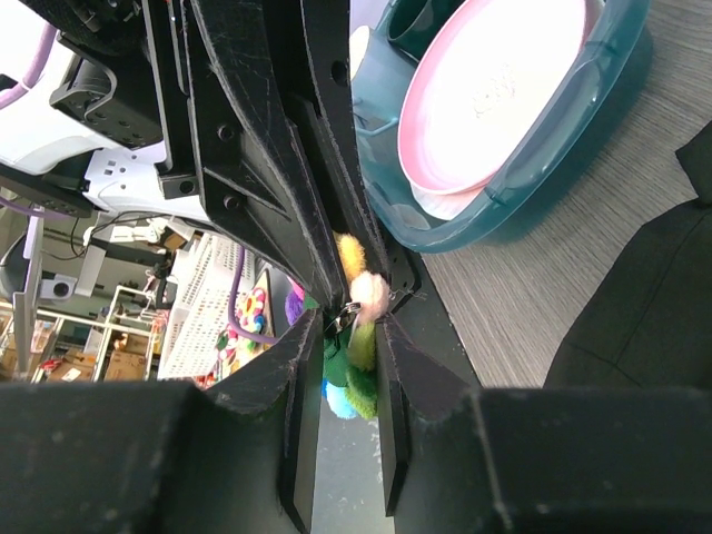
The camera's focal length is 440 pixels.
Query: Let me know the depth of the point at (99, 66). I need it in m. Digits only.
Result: 0.24
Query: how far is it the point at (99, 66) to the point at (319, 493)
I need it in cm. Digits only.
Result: 45
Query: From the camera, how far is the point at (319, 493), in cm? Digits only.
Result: 48
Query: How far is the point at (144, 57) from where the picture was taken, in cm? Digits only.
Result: 25
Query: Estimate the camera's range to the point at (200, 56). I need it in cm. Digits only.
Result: 15
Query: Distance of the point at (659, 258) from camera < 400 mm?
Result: yes
